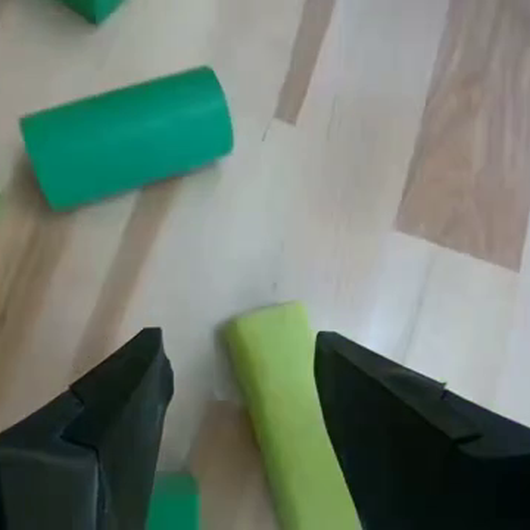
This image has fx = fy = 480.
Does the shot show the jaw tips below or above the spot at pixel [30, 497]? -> The jaw tips appear above the spot at pixel [30, 497] in the shot.
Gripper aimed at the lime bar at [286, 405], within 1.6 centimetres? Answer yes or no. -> no
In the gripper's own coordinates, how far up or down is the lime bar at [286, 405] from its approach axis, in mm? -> Move the gripper 28 millimetres down.
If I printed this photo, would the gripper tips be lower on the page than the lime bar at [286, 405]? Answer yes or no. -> No.
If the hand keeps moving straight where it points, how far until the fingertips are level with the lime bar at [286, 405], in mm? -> I'd say 18 millimetres.
